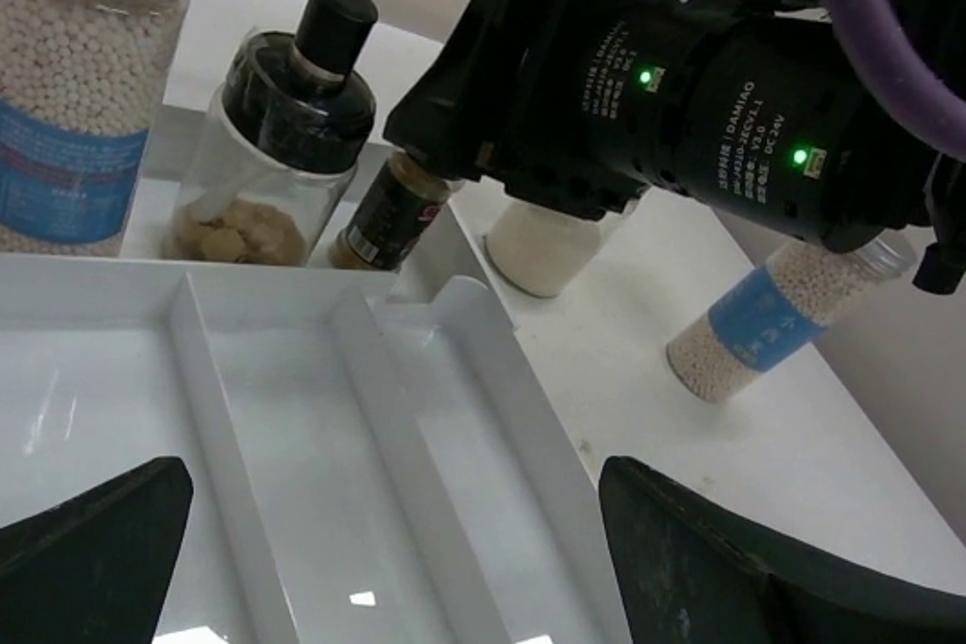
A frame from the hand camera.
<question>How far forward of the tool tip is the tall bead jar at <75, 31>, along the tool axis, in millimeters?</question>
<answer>123 mm.</answer>
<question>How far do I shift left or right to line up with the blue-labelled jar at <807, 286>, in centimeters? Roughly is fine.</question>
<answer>Right by 24 cm.</answer>
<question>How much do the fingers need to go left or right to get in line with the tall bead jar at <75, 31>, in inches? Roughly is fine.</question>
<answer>Left by 4 in.</answer>
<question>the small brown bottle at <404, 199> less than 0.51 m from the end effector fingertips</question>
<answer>Yes.</answer>
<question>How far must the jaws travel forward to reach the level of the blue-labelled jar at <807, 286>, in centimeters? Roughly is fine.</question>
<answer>24 cm.</answer>
